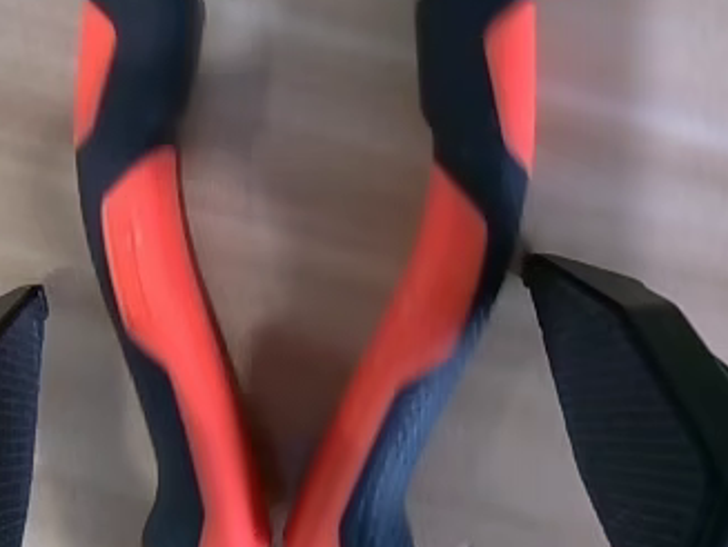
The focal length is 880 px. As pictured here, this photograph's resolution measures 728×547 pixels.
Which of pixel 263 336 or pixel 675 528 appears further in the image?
pixel 263 336

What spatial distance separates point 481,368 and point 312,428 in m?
0.029

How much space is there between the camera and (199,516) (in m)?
0.130

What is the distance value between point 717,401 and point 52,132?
0.102 meters

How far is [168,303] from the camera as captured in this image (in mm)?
124

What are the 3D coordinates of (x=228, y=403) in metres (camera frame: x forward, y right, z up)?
(0.129, -0.020, -0.019)

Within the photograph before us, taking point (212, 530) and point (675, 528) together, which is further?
point (212, 530)

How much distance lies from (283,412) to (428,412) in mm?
28

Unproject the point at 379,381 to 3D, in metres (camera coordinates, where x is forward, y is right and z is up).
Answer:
(0.127, 0.002, -0.015)

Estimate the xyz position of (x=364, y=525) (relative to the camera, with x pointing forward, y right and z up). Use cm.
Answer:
(13.0, 0.0, -3.7)

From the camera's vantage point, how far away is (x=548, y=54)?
0.428ft

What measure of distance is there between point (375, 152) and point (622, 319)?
46 millimetres

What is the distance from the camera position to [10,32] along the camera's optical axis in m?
0.133

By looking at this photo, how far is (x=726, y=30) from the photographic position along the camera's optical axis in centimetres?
12.9

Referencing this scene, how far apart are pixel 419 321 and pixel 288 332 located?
0.086ft

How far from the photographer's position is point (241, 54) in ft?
0.434

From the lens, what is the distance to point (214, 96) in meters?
0.134

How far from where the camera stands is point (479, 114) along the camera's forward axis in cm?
11.9

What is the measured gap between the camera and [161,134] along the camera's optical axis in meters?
0.121

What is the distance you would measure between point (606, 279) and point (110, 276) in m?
0.067

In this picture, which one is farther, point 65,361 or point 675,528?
point 65,361
